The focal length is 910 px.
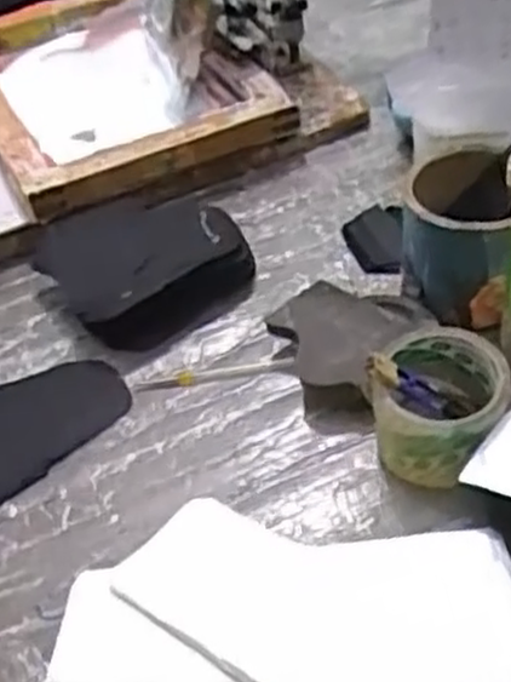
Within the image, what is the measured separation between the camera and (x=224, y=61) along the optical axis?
91.0 centimetres

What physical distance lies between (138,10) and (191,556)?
0.686m

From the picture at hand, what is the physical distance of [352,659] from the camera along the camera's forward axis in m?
0.516

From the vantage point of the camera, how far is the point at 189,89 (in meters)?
0.916

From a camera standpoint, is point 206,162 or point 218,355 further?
point 206,162

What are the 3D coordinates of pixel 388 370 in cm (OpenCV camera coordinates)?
(8.8, 1.9, 59.6)

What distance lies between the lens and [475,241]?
643 mm

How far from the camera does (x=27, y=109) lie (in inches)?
37.23

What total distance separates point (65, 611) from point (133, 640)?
0.050 m

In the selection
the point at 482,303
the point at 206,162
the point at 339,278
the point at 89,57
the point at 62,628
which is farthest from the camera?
the point at 89,57

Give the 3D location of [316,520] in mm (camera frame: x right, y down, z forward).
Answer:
(41, 119, 610)

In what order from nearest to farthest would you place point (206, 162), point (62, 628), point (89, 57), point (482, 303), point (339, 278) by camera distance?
point (62, 628) → point (482, 303) → point (339, 278) → point (206, 162) → point (89, 57)

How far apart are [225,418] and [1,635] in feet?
0.673

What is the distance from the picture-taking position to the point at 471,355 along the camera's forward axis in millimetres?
622

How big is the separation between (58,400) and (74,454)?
55 mm

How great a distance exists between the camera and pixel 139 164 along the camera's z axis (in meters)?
0.834

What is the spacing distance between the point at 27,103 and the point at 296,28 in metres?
0.293

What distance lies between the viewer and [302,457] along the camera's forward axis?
64.4 cm

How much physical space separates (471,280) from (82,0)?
649 mm

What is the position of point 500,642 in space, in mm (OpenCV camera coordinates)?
(139, 171, 511)

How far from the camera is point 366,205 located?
0.832 metres

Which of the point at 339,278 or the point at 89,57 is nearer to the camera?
the point at 339,278
